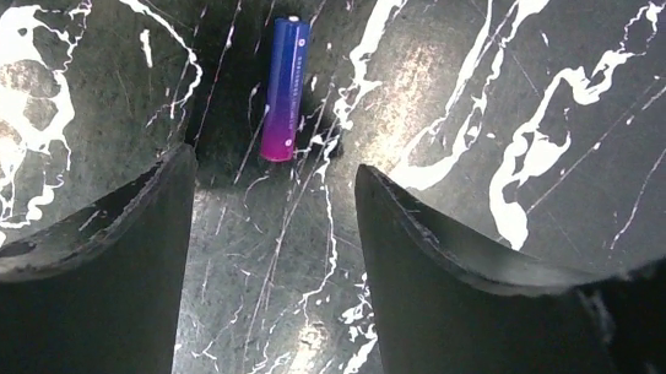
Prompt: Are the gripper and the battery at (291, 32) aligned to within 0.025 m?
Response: no

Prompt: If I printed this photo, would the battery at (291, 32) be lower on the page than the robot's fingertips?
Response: No.

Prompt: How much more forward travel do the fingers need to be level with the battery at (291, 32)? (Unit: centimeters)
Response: Something like 2.8 cm.

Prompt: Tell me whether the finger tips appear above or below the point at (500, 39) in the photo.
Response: In the photo, the finger tips are below the point at (500, 39).

